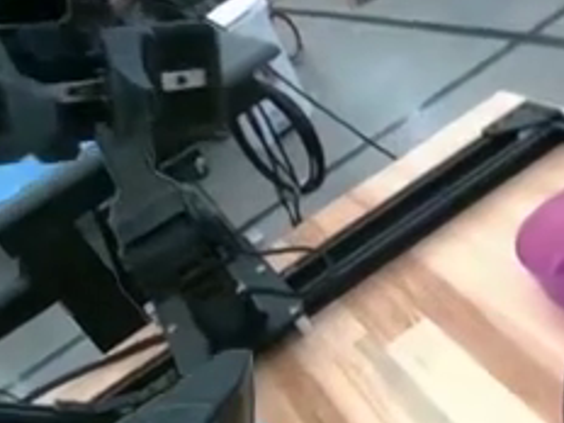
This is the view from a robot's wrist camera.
nearest to cam (the spot at (365, 246)|the spot at (436, 322)) ... the spot at (436, 322)
nearest to cam (the spot at (455, 319)|the spot at (100, 120)) ... the spot at (100, 120)
nearest to cam (the spot at (188, 185)|the spot at (531, 358)) ... the spot at (531, 358)
Euclidean the spot at (531, 358)–the spot at (455, 319) ... 9 cm
the spot at (142, 183) depth value ... 69 cm
